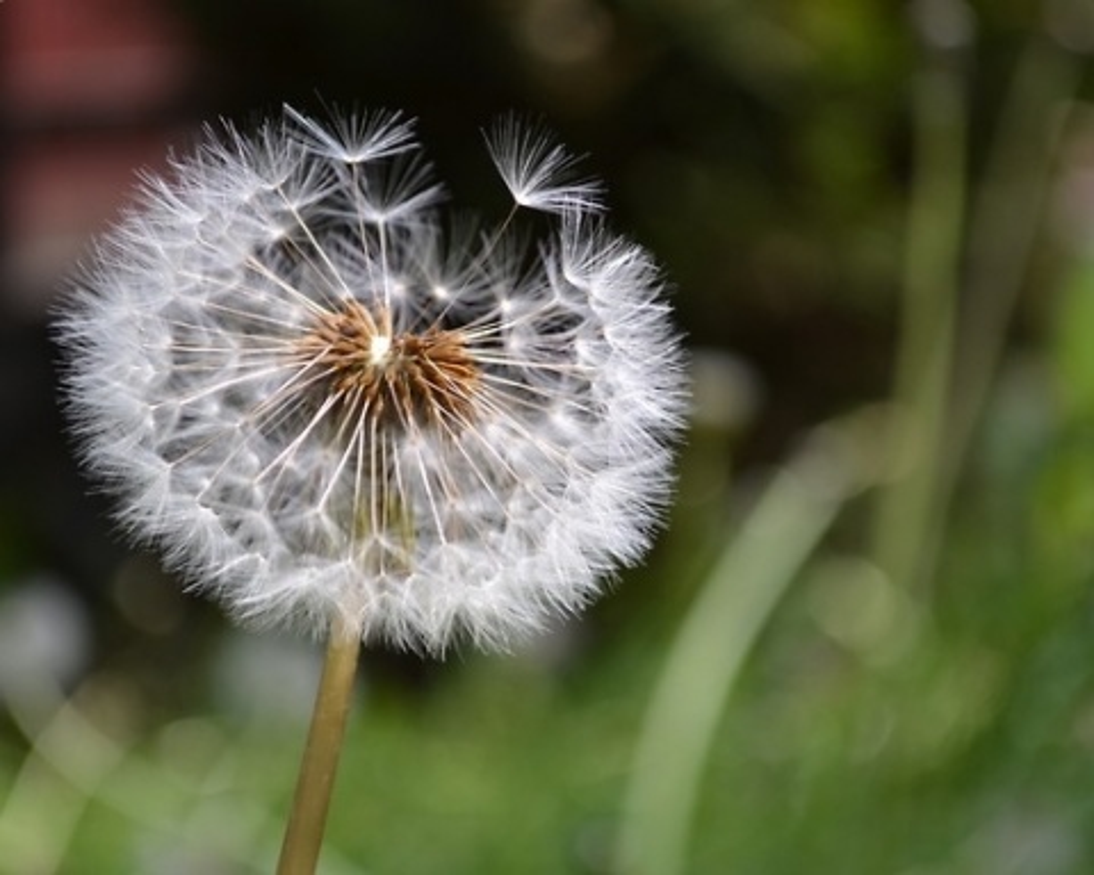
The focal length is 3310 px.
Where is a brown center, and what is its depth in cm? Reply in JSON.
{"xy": [393, 368], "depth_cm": 22.7}
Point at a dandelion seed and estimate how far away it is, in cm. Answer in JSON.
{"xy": [374, 388], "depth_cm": 22.7}
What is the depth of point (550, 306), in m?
0.261
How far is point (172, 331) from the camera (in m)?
0.255
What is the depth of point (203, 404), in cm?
25.1
